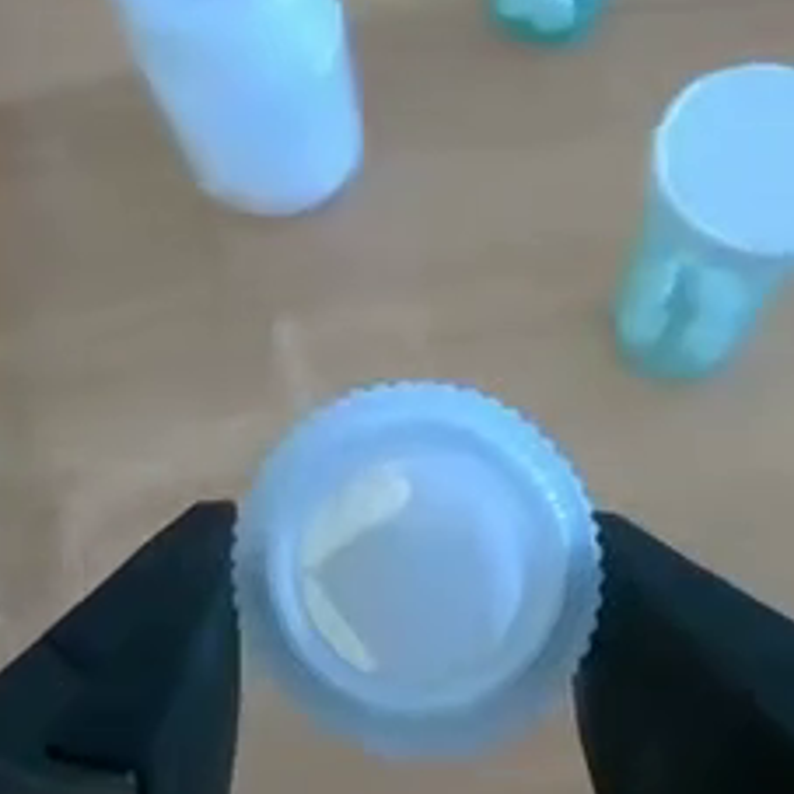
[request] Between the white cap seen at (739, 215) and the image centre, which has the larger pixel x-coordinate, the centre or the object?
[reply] The object.
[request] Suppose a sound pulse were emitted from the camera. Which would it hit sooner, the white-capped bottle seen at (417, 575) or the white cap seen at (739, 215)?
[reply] The white-capped bottle.
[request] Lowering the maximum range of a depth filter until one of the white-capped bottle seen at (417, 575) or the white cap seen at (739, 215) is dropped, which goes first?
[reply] The white cap.
